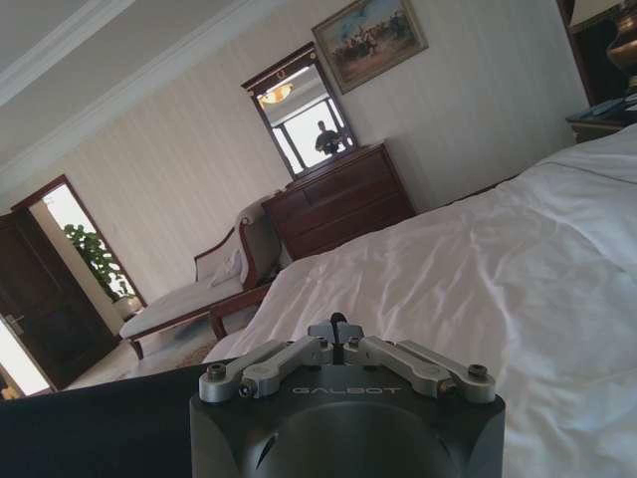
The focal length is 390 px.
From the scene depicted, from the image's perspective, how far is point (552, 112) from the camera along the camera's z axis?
10.267 feet

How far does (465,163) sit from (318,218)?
137.0 centimetres

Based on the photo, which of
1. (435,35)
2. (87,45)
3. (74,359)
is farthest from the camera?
(74,359)

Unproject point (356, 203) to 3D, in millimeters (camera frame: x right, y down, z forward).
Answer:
(354, -321, 3221)

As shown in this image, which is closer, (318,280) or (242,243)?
(318,280)

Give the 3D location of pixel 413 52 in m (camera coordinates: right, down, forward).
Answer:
(0.821, -1.570, 3.195)

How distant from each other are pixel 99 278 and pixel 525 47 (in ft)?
17.643

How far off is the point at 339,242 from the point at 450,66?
171.2cm

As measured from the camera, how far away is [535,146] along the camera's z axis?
10.625 ft

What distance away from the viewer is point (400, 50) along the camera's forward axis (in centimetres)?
320.9

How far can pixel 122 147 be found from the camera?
3986 millimetres

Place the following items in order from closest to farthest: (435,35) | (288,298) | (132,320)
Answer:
1. (288,298)
2. (435,35)
3. (132,320)

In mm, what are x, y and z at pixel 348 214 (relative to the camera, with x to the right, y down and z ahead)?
(292, -234, 3264)

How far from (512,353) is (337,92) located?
122.91 inches

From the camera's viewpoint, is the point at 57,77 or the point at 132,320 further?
the point at 132,320

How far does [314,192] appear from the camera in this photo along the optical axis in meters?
3.268

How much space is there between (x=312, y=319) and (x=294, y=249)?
2282mm

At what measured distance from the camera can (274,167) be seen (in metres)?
3.743

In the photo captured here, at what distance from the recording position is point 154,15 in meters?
2.859

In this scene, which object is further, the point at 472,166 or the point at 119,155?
the point at 119,155

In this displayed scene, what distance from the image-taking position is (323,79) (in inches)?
132.40

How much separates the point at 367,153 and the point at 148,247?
105.03 inches

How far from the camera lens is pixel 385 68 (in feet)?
10.747
